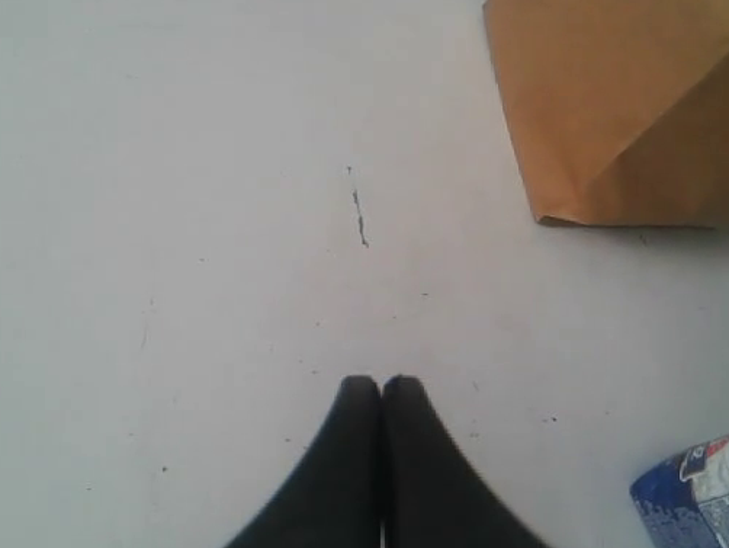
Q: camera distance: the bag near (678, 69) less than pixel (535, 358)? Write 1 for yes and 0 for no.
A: 1
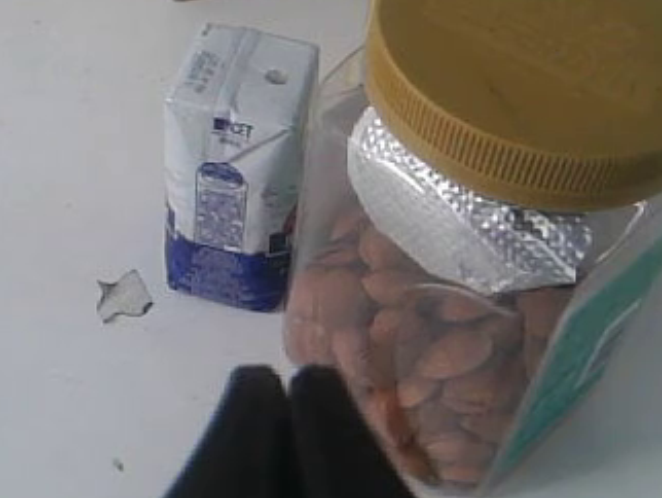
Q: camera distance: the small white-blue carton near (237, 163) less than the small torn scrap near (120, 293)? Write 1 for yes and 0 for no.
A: 1
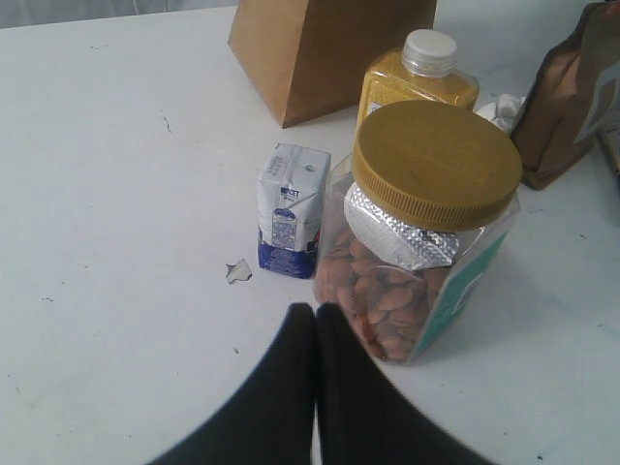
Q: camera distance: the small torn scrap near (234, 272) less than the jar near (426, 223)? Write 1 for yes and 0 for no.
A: 0
